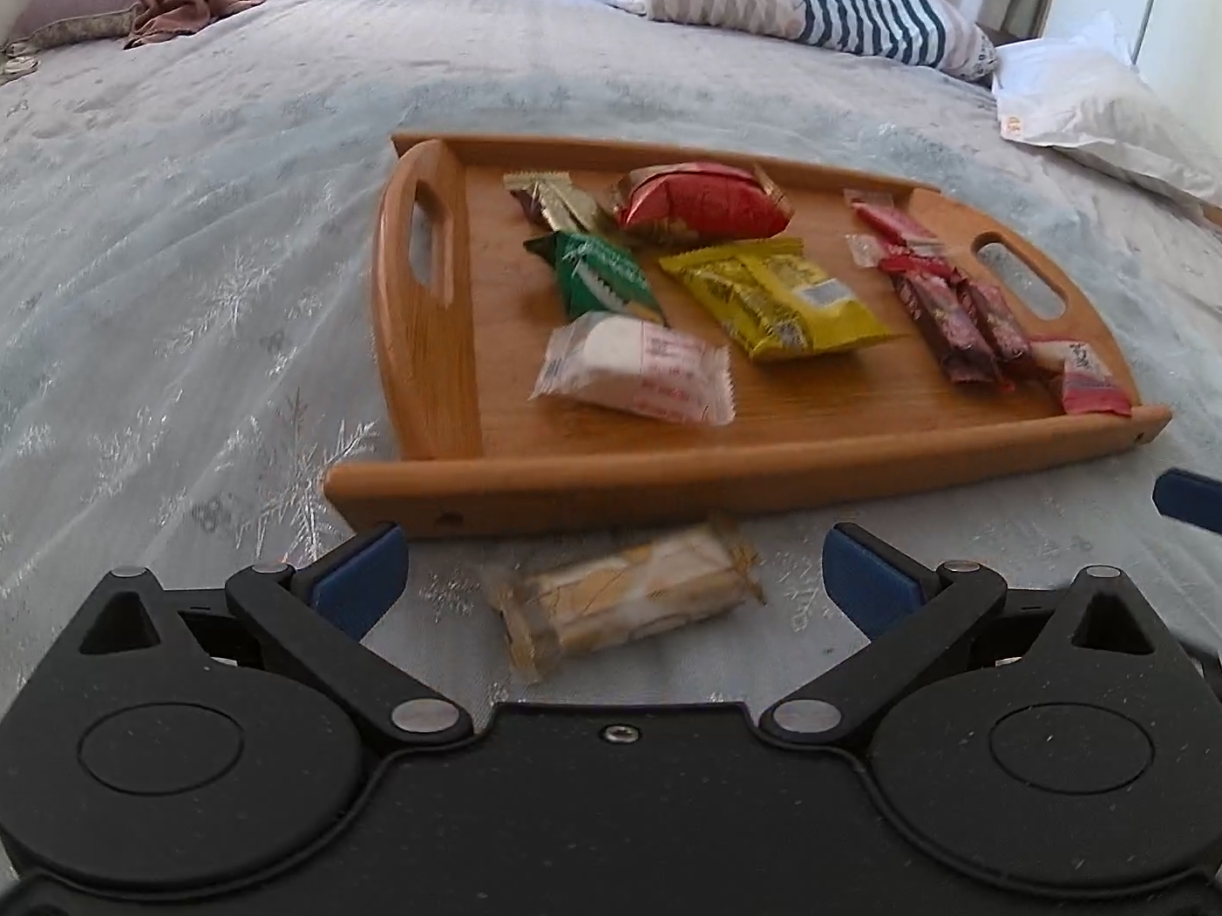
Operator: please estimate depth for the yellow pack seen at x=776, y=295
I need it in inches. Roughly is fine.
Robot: 10 in
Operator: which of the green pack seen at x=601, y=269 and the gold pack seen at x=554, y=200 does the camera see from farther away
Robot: The gold pack
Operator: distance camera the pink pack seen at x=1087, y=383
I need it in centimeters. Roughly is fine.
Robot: 24 cm
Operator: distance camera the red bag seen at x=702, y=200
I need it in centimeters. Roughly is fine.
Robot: 29 cm
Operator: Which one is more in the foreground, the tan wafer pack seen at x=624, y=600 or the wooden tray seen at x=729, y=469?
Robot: The tan wafer pack
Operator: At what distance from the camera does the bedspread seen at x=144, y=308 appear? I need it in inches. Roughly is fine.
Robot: 8 in
